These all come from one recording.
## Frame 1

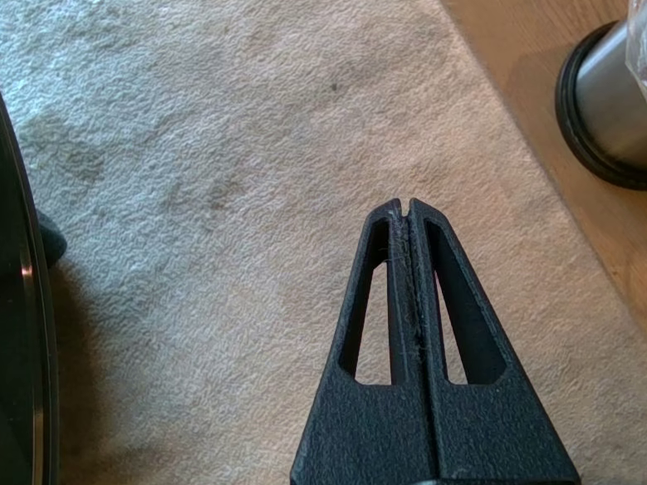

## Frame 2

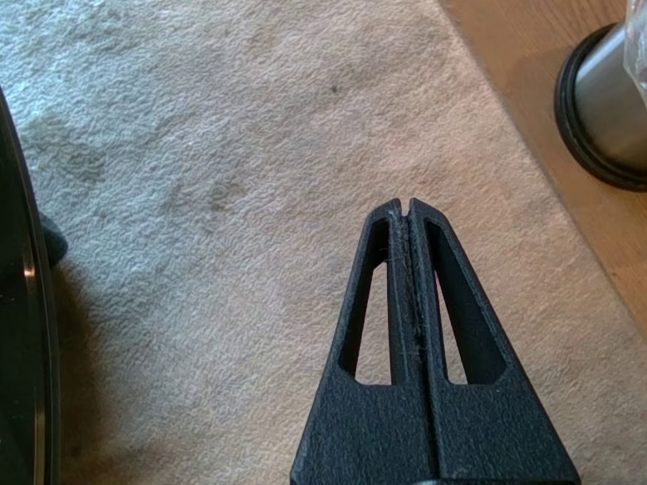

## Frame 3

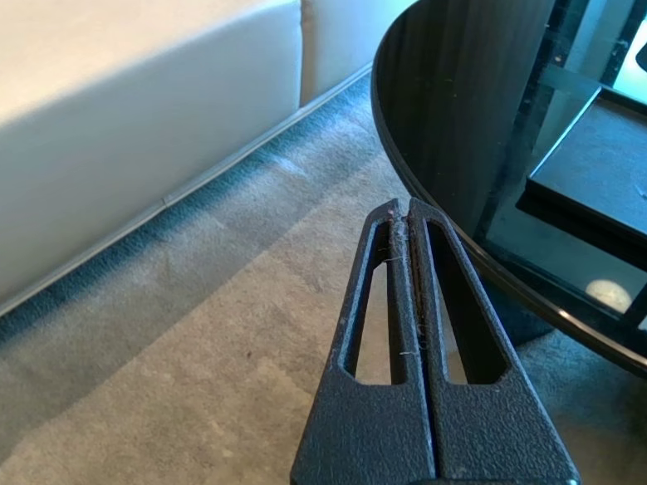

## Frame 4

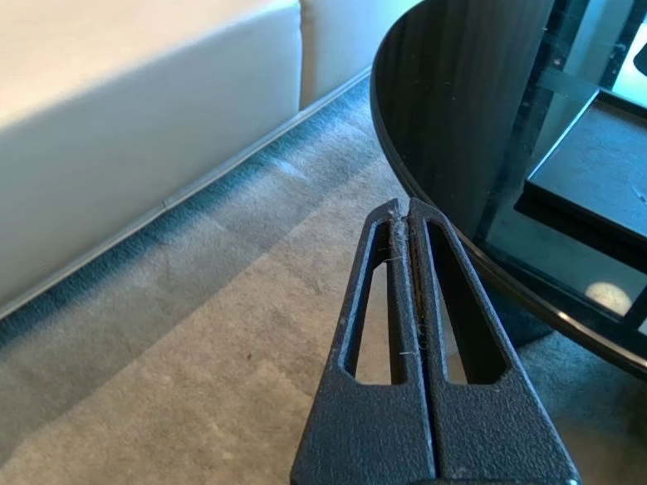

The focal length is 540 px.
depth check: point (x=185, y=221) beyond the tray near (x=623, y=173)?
Yes
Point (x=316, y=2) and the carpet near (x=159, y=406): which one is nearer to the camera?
carpet near (x=159, y=406)
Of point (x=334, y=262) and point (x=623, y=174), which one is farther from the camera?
point (x=334, y=262)
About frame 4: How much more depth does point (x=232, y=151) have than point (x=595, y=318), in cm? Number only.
63.2
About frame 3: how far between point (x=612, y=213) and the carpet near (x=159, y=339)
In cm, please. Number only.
74.2
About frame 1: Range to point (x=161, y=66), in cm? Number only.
73.3
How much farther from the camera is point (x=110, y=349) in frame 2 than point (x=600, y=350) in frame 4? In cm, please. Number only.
25.3
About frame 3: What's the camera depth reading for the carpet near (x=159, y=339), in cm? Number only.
95.4
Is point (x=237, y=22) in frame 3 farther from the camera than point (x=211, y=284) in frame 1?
Yes
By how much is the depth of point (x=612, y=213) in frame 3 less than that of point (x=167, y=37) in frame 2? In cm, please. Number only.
21.6
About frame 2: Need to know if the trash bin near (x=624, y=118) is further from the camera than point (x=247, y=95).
No
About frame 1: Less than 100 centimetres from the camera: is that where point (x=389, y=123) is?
Yes
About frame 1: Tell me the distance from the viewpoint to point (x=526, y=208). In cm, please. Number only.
68.8
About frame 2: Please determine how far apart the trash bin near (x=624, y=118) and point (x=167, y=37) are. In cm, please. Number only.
59.0
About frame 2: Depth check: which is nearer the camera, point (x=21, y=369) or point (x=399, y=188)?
point (x=21, y=369)
